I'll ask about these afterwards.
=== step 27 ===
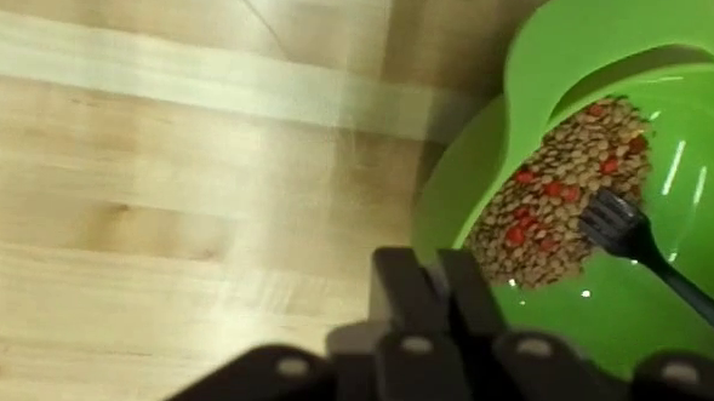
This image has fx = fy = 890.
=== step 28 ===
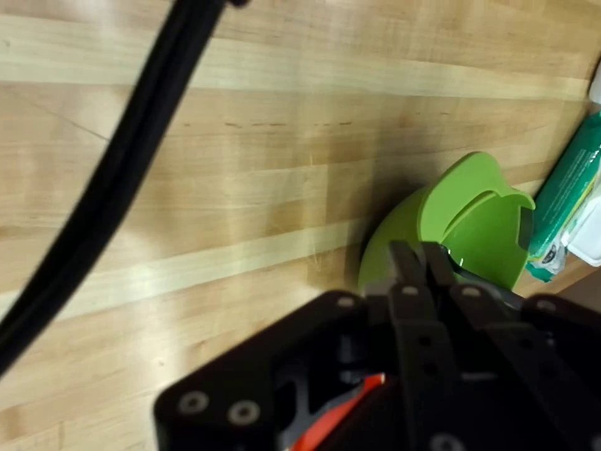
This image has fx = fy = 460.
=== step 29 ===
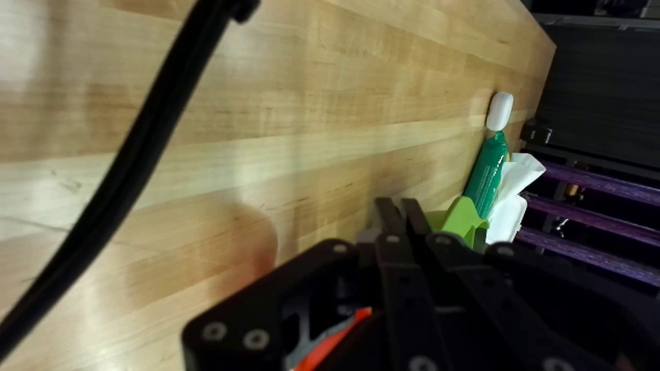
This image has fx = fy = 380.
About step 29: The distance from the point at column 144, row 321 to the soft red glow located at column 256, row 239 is 7 cm.
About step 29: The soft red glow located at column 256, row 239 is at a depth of 23 cm.
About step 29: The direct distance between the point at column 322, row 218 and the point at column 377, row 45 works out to 14 cm.
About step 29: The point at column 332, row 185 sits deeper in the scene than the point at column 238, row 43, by 11 cm.
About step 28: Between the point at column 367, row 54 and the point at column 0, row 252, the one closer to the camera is the point at column 0, row 252.
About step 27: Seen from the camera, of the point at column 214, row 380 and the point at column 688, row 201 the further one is the point at column 688, row 201.
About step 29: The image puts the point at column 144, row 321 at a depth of 19 cm.
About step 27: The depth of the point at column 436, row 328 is 14 cm.
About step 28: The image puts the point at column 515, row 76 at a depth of 44 cm.
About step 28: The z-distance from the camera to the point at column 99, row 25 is 21 cm.
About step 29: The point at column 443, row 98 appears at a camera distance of 43 cm.
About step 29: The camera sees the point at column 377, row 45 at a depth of 28 cm.
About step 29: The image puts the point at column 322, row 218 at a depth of 29 cm.
